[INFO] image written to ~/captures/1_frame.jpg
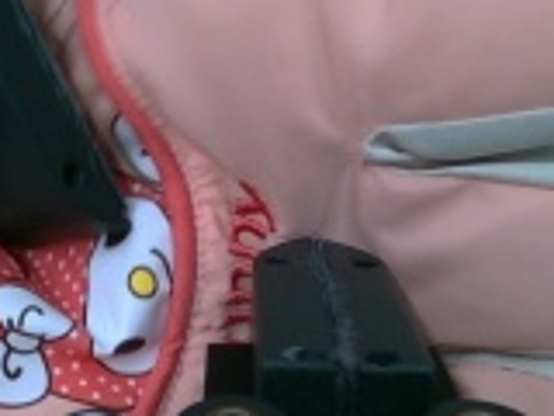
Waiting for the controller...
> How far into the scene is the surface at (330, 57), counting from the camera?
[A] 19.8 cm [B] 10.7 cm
B
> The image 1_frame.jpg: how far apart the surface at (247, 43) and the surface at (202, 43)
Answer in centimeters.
0.7 cm
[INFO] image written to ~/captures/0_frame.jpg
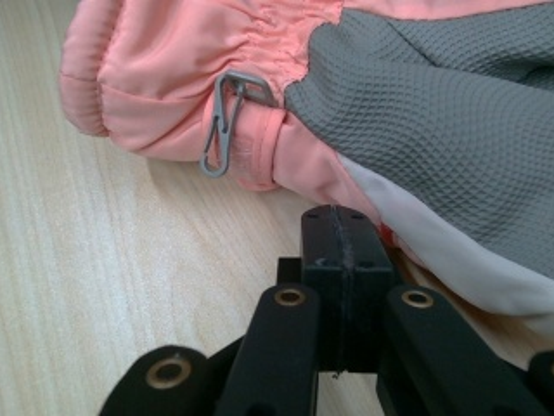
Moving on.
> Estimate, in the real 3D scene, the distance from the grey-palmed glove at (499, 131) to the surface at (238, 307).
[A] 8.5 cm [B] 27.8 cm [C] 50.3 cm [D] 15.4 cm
A
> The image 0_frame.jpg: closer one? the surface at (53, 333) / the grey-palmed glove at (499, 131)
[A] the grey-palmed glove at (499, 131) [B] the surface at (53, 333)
A
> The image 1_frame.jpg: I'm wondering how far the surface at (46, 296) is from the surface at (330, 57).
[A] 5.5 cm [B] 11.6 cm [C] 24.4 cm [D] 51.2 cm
A
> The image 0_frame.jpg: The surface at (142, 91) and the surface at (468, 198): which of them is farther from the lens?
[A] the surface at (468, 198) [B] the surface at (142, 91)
B
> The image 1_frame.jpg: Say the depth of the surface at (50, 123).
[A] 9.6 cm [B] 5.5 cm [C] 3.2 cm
A
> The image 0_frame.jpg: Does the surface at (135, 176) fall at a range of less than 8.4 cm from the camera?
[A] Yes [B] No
B
